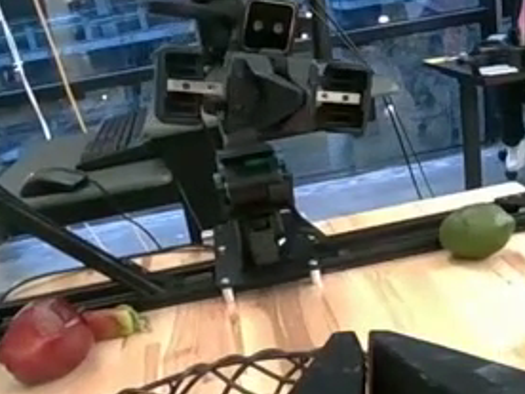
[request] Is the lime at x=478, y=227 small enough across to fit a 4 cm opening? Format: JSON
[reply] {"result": false}
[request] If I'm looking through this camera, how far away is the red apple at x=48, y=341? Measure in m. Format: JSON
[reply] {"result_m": 0.59}
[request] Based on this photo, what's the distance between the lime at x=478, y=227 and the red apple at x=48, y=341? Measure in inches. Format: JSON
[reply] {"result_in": 19}
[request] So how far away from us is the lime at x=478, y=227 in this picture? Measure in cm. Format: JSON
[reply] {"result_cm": 70}
